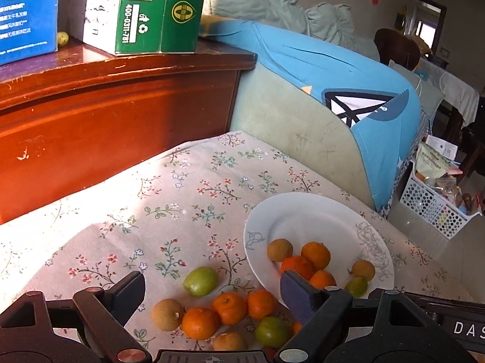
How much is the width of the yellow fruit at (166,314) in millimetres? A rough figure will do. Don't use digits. Twenty-seven millimetres
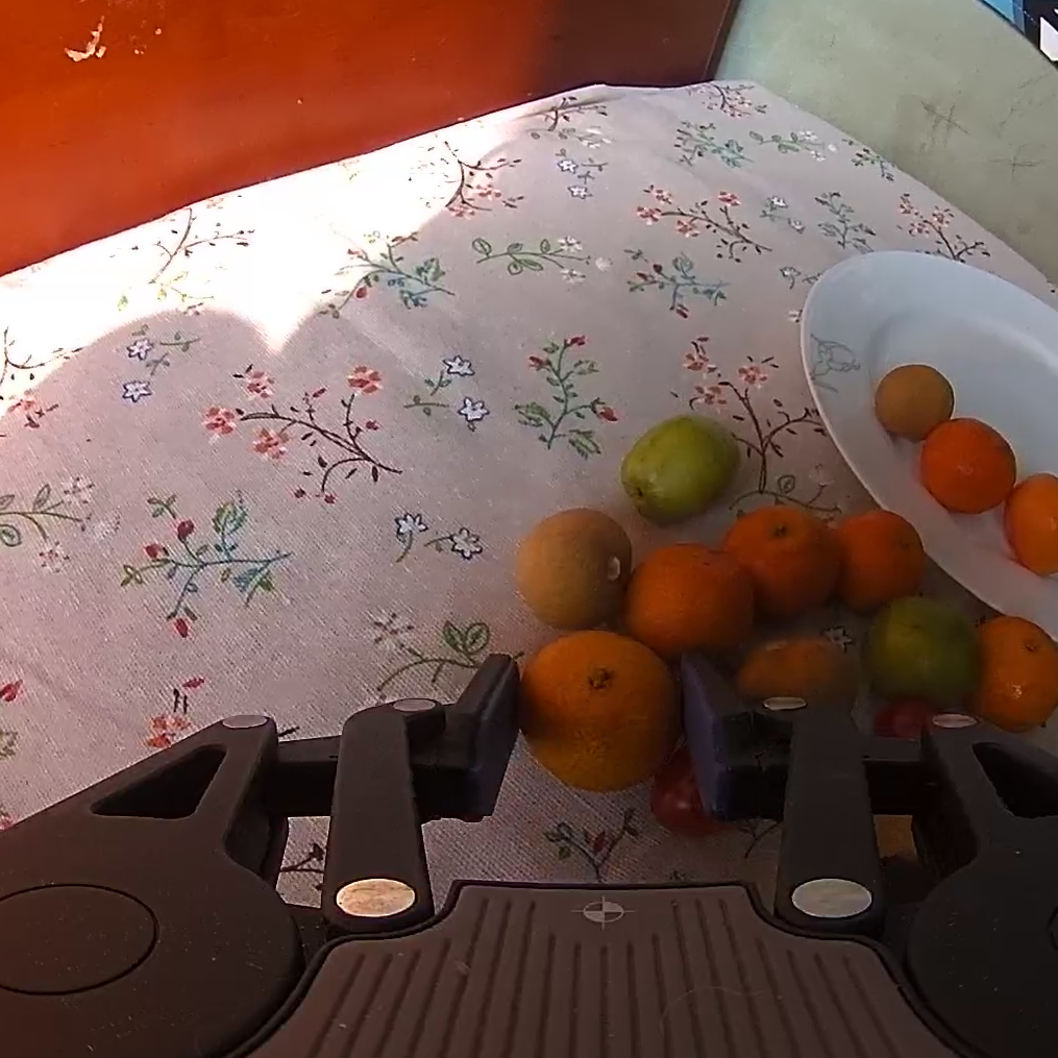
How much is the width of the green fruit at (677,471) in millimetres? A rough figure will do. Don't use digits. Thirty-three millimetres
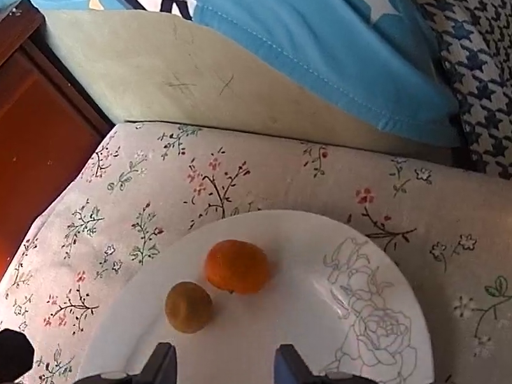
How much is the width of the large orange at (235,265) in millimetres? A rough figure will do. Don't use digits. Thirty-five millimetres
